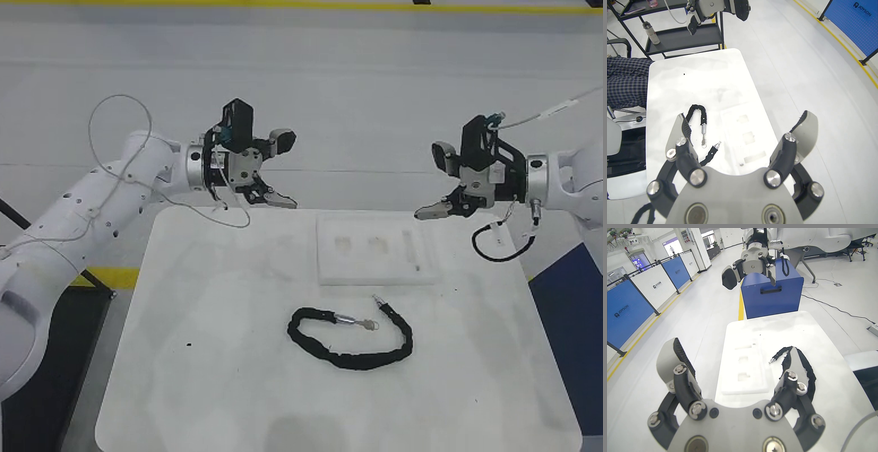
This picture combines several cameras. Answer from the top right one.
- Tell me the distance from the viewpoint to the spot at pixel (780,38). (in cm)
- It's roughly 175.4 cm from the lens.
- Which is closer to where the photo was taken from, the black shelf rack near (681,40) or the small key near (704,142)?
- The small key, I think.
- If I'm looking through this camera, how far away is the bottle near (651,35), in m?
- Approximately 0.836 m.
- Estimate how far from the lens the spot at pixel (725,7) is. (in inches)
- The depth is 8.8 in.
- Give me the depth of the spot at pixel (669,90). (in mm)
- I'd estimate 550 mm.
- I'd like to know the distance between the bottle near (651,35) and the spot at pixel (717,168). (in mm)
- Close to 1213 mm.
